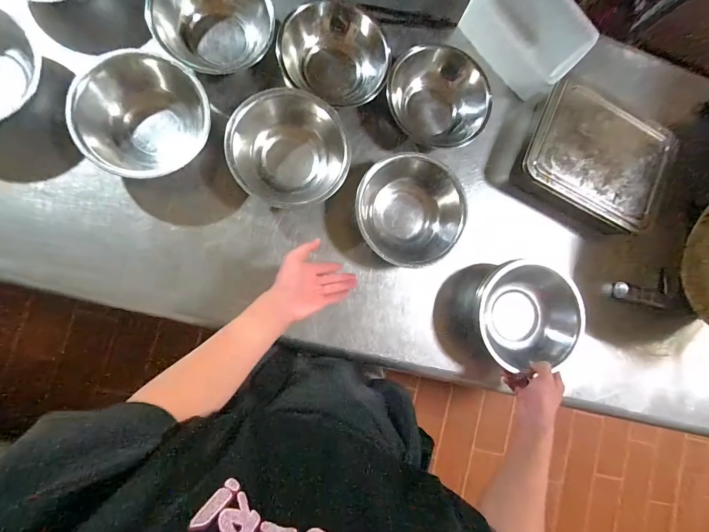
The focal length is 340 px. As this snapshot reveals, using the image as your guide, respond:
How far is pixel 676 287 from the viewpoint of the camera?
0.664 metres

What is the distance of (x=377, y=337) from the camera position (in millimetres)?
608

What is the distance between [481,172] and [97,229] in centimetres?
68.2

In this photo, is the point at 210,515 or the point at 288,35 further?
the point at 288,35

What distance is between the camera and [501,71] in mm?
702

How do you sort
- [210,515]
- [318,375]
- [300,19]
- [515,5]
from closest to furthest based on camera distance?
[210,515], [318,375], [300,19], [515,5]

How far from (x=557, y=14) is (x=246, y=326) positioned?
771 millimetres

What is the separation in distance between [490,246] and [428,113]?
30.2 centimetres

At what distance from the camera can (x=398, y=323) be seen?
61.4cm

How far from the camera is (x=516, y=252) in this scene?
0.709 meters

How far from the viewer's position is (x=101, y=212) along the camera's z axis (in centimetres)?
54.1

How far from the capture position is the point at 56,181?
53.1 centimetres

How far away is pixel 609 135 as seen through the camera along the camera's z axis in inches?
24.99

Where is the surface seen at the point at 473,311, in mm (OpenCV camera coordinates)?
(204, 79, 578)

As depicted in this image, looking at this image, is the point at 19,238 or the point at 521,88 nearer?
the point at 19,238

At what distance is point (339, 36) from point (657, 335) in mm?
849

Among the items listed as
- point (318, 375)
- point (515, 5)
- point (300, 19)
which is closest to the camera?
point (318, 375)

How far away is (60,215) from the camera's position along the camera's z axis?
537mm

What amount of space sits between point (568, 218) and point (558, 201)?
0.041 meters

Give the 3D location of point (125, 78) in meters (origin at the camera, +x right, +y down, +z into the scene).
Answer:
(-0.345, -0.282, 0.509)

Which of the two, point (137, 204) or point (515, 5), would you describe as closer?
point (137, 204)

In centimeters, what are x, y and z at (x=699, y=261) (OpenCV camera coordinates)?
(76.8, -0.9, 75.1)

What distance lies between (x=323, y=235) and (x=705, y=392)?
861 millimetres
